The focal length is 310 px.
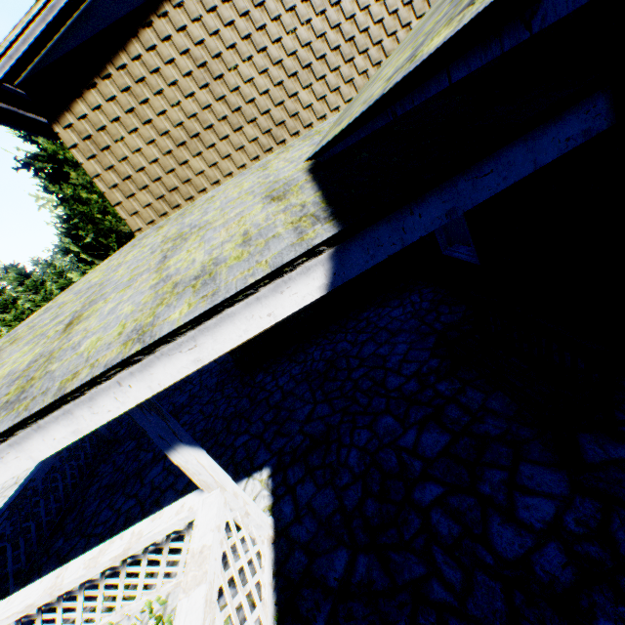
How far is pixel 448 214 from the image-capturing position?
2.19 m

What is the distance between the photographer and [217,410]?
7.17m

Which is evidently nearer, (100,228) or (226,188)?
(226,188)

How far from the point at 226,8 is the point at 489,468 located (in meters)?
8.09

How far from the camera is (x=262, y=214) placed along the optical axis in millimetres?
3203

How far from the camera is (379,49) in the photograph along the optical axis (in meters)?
6.09

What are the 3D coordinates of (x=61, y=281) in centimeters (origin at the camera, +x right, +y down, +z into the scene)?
(-3460, -423, 4300)

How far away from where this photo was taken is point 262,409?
6273mm

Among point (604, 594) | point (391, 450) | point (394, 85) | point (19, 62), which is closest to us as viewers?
point (394, 85)

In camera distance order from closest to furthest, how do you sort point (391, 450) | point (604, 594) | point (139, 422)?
point (604, 594)
point (139, 422)
point (391, 450)

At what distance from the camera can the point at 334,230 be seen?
2.05 meters

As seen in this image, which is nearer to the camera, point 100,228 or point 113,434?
point 113,434

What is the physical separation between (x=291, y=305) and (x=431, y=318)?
443cm

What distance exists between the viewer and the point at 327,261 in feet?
7.12

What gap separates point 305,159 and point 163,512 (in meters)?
4.71

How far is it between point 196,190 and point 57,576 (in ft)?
20.4

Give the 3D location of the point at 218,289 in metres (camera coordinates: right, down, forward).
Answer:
(-0.67, -0.16, 2.22)

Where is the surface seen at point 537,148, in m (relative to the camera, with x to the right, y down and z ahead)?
(1.53, -1.12, 2.13)

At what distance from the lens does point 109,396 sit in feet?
7.41

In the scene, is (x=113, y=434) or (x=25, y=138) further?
(x=25, y=138)

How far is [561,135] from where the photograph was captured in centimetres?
212

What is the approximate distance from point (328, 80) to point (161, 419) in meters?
6.63

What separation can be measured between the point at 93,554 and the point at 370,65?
8.82 metres
